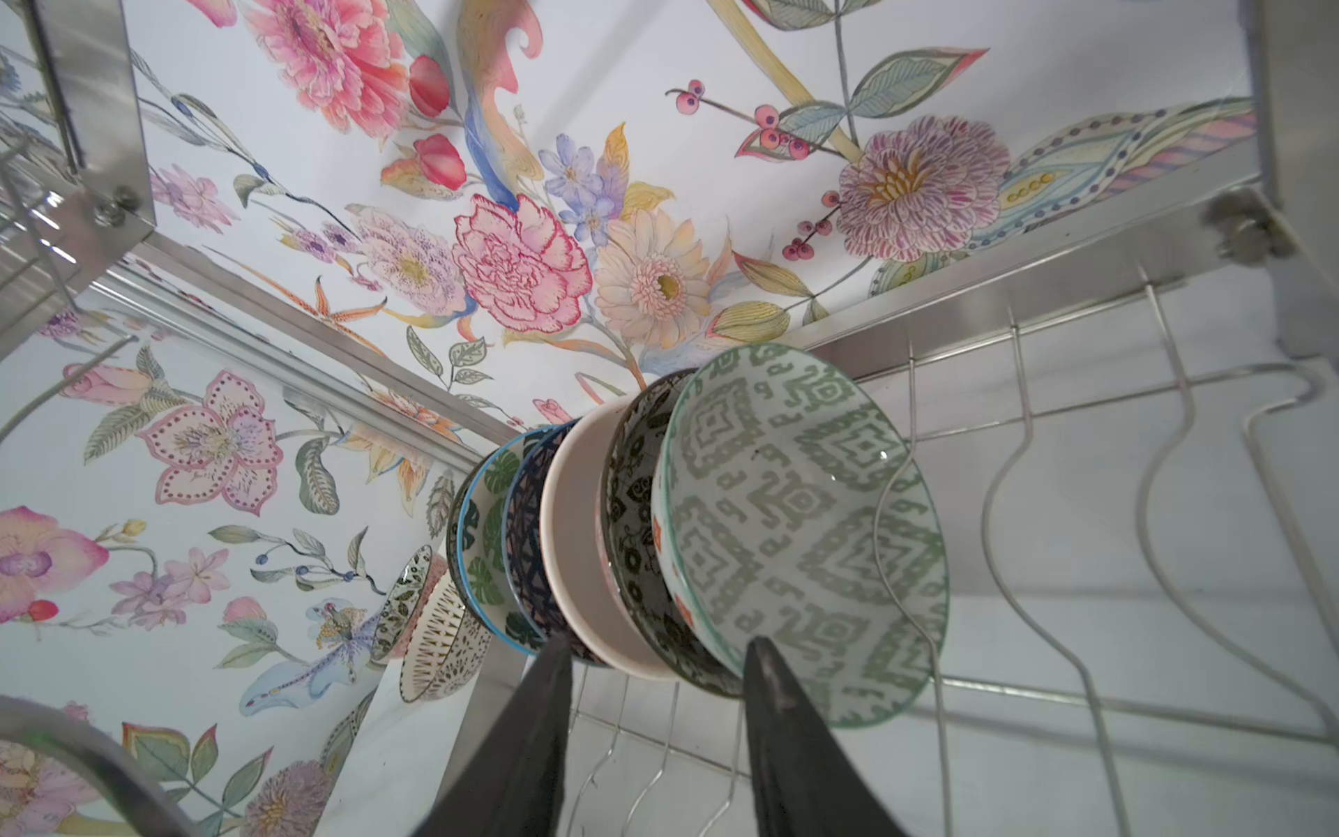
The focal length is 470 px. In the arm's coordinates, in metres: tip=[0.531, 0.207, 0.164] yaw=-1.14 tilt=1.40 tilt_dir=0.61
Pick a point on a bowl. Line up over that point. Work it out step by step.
Bowl: at (783, 451)
Going straight down, the gripper lands at: (946, 788)
Error right in the image ≈ 0.006 m (measured parallel to the ground, though from here the point appears left of the landing spot)
Error up in the image ≈ 0.102 m
Image right, in the arm's axes = (cos(yaw), sin(yaw)) = (cos(-1.14), sin(-1.14)) = (0.418, -0.909)
Image up, in the arm's axes = (-sin(yaw), cos(yaw)) = (0.909, 0.418)
Move = error right * image right + error up * image up = 0.006 * (0.418, -0.909) + 0.102 * (0.909, 0.418) = (0.095, 0.037) m
Goal = tip + move = (0.531, 0.207) + (0.095, 0.037) = (0.626, 0.244) m
Distance to move = sqrt(0.095^2 + 0.037^2) = 0.102 m
Already lined up (within 0.02 m)? 0.102 >= 0.02, so no
